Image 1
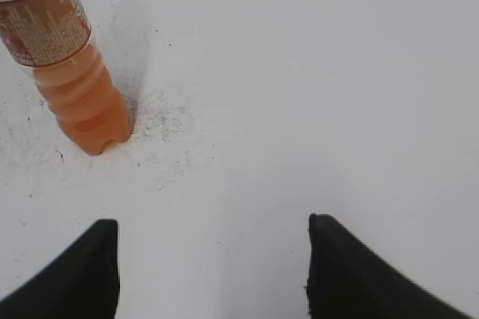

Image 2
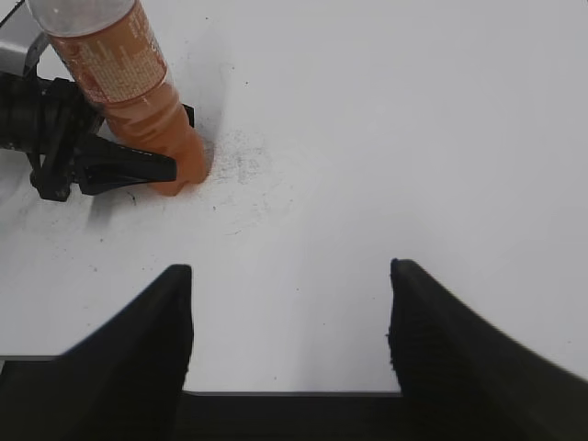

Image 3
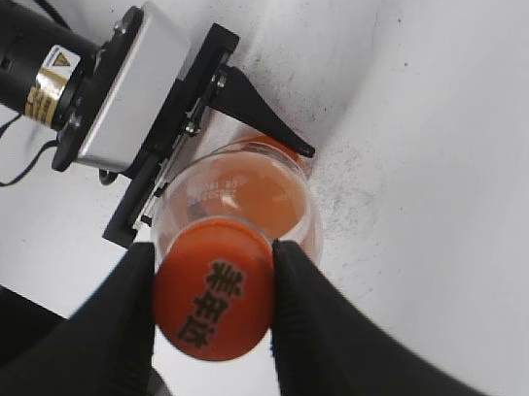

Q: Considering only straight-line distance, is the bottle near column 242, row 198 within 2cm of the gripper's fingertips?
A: Nope
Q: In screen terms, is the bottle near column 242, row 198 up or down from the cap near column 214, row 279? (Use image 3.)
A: Up
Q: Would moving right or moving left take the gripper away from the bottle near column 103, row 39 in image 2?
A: Right
